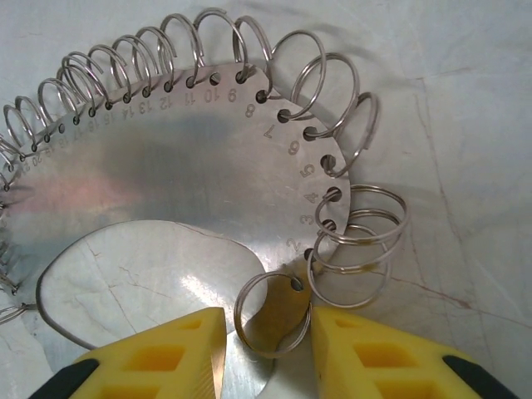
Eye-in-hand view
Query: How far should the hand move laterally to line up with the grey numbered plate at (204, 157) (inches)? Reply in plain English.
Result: It's 0.8 in to the left.
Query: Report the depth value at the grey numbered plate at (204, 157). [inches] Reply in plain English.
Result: I'd say 4.3 in.
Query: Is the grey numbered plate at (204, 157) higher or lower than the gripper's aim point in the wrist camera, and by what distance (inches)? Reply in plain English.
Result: 1.5 in up relative to the gripper axis.
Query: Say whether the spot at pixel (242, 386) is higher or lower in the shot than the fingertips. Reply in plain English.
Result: In the shot, the spot at pixel (242, 386) appears lower than the fingertips.
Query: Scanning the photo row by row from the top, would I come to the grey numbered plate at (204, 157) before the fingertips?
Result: Yes.
